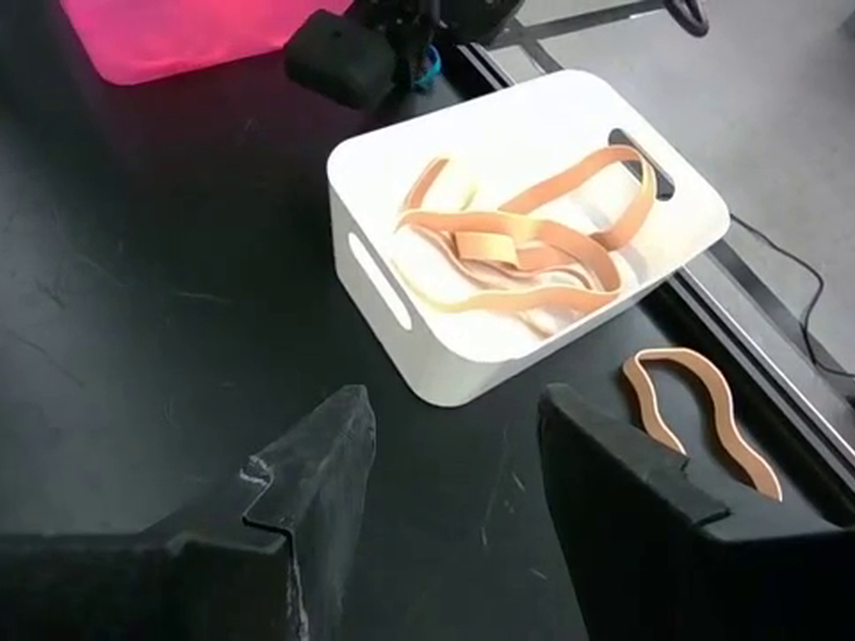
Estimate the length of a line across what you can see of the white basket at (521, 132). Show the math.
True span ~ 20.6 cm
Opposite edges: (355, 301), (652, 128)
Span in the image = sqrt((652 - 355)**2 + (301 - 128)**2) = 344 px
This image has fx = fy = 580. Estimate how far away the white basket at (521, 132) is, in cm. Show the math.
Distance from the camera = focal length * true span / span in the image = 580 * 20.6 / 344 = 34.7 cm
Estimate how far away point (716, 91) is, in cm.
200.4
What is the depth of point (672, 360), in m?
0.362
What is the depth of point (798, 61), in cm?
219.5
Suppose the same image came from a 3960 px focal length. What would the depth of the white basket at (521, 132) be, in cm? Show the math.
Distance from the camera = focal length * true span / span in the image = 3960 * 20.6 / 344 = 237.1 cm
